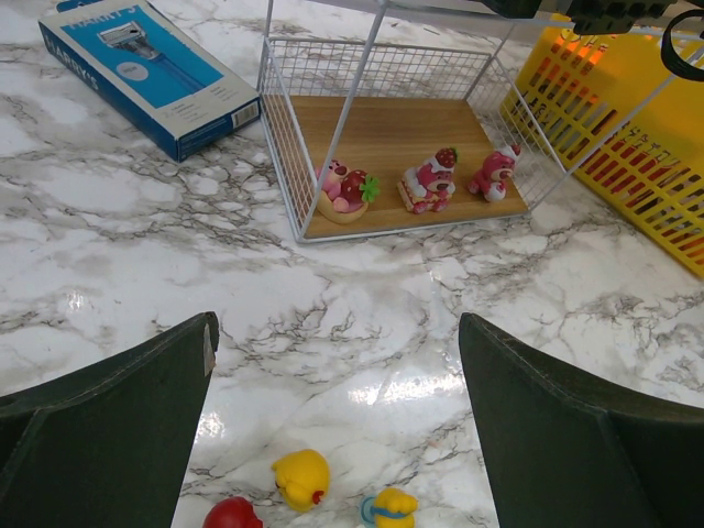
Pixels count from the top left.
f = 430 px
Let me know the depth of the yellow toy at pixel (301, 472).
around 28.3 cm
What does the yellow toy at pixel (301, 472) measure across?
around 3.5 cm
